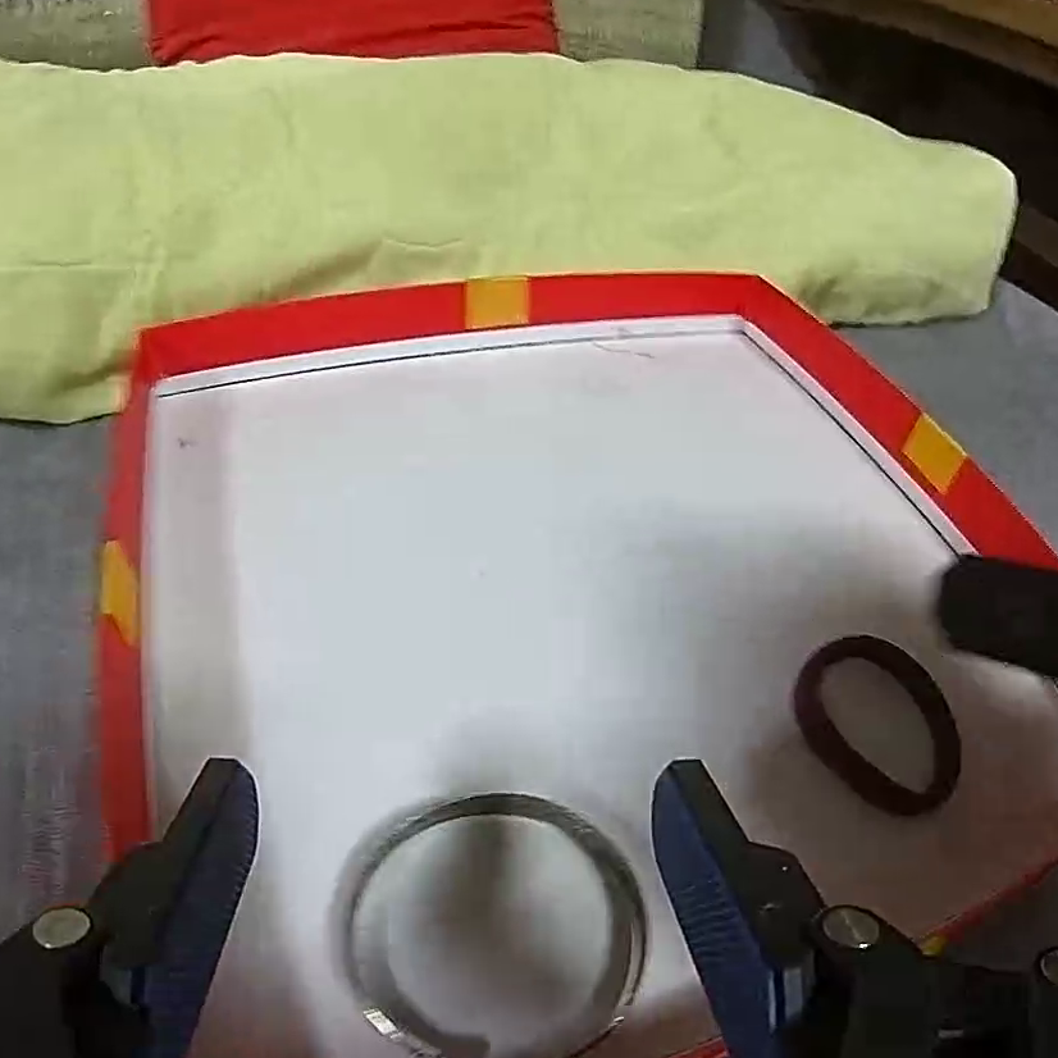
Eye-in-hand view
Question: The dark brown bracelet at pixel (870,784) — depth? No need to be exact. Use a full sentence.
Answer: Relative to the camera, the dark brown bracelet at pixel (870,784) sits at a depth of 17 cm.

